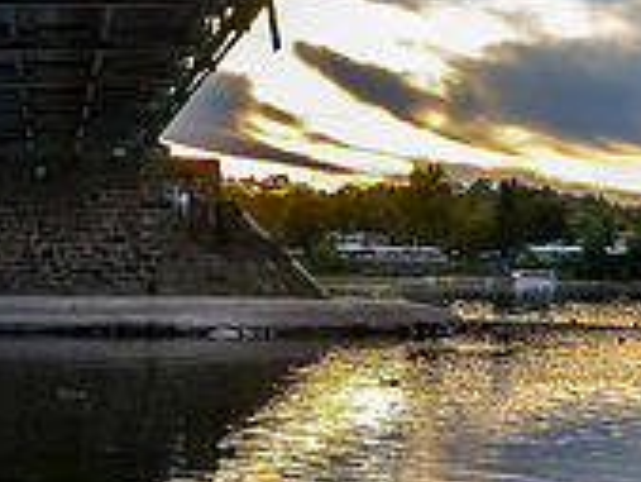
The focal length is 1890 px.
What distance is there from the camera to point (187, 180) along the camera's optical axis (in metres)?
71.6

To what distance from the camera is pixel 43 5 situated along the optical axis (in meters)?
32.2

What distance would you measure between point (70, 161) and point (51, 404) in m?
29.5

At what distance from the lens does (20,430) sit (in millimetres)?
33394

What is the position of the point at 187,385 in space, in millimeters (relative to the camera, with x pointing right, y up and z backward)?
(-3145, -3390, -44496)

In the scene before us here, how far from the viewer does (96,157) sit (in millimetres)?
67362

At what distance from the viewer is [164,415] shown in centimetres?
3662

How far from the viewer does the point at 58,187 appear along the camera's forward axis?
67.8 metres

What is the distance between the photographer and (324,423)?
35.8 metres

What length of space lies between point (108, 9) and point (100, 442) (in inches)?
313

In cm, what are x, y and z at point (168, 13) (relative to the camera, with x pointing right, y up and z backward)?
(-278, 416, -3458)

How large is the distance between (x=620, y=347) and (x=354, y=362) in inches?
634

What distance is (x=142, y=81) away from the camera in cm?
4663

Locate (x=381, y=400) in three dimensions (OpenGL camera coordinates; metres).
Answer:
(1.30, -3.45, -41.09)

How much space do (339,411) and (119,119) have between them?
22448mm

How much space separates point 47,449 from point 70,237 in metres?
38.1

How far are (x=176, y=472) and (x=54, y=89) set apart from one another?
2354 centimetres

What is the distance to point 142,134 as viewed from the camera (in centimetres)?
6371
